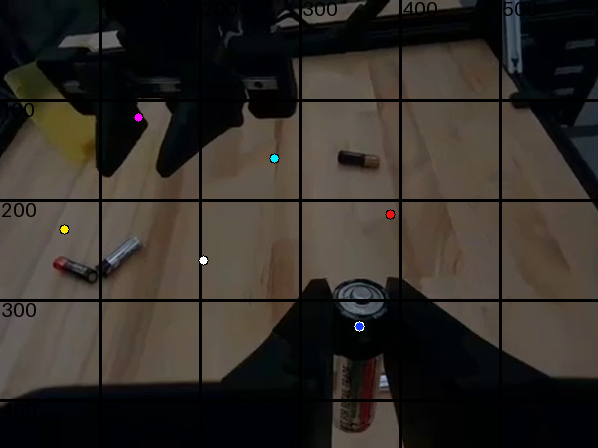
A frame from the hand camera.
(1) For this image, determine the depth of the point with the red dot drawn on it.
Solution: around 41.9 cm
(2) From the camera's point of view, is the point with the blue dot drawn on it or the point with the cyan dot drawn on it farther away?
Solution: the point with the cyan dot drawn on it
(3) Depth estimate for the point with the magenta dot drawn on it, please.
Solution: around 32.5 cm
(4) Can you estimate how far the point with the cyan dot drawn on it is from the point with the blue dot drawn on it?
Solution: around 42.9 cm
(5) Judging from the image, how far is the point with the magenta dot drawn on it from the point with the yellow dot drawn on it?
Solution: around 22.3 cm
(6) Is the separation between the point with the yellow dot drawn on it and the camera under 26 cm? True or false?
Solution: false
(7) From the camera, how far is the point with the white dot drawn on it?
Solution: around 41.6 cm
